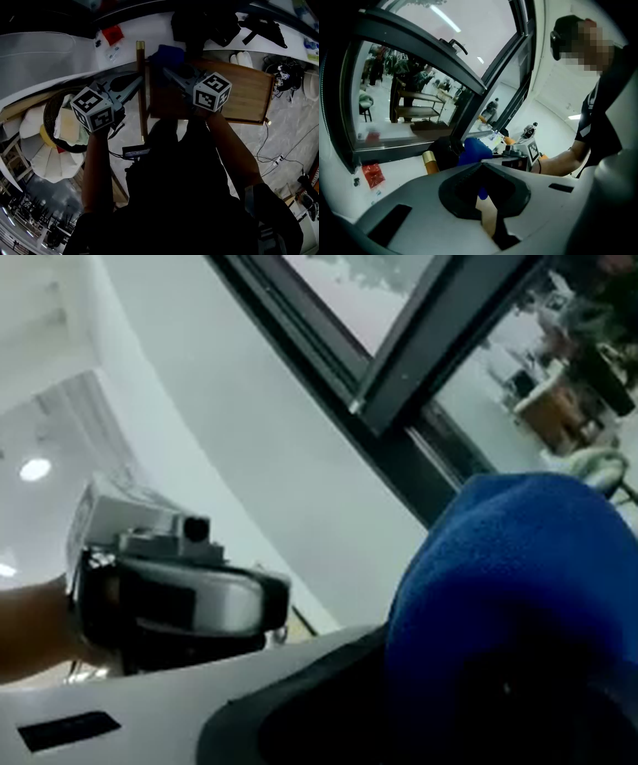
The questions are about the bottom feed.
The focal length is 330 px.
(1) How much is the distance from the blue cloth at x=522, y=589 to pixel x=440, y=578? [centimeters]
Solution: 2.0 centimeters.
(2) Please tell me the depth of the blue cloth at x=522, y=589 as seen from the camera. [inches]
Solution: 2.6 inches.
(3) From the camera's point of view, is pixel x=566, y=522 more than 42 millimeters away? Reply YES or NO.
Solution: YES.
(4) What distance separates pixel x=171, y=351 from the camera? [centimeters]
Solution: 64.3 centimeters.
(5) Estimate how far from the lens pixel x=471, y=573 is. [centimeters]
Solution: 7.3 centimeters.
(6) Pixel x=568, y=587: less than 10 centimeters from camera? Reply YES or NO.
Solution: YES.
